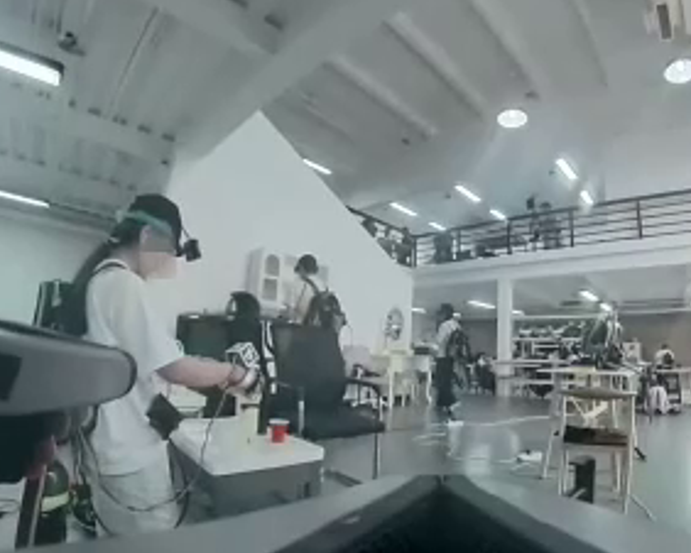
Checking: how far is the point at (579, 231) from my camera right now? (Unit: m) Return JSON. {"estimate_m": 5.18}
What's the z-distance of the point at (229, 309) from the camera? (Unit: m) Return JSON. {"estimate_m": 2.41}
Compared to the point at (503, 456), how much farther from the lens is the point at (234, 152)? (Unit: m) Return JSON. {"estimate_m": 1.63}
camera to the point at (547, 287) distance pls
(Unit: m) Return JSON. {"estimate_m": 5.64}
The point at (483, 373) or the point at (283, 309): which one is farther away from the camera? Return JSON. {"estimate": "point at (483, 373)"}
